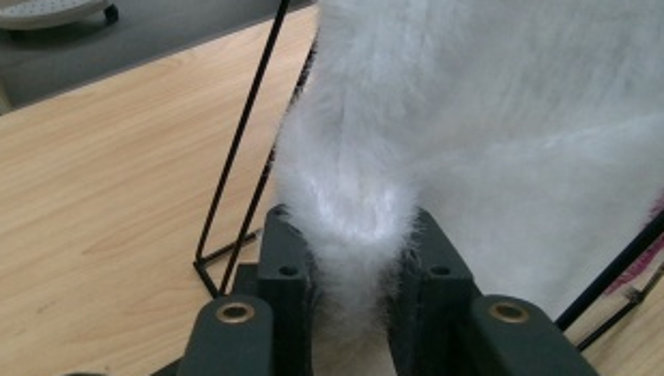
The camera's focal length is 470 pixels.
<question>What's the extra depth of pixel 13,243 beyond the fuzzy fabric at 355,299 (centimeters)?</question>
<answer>18.9 cm.</answer>
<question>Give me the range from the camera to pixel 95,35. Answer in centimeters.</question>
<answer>162.2 cm.</answer>
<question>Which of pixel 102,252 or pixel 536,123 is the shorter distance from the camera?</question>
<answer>Pixel 536,123.</answer>
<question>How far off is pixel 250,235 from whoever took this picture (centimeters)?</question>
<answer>28.8 cm.</answer>
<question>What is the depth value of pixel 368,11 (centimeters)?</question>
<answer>8.6 cm.</answer>
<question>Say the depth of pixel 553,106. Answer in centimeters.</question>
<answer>10.4 cm.</answer>
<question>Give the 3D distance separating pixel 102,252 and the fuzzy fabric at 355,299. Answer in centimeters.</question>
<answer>23.7 cm.</answer>
